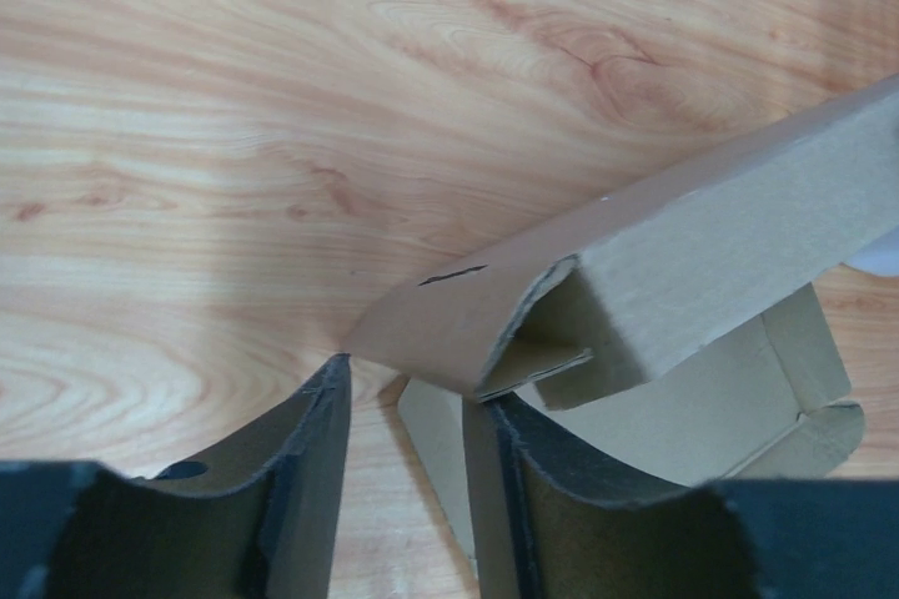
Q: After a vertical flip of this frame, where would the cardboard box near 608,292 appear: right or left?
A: Right
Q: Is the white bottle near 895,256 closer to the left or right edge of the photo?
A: Right
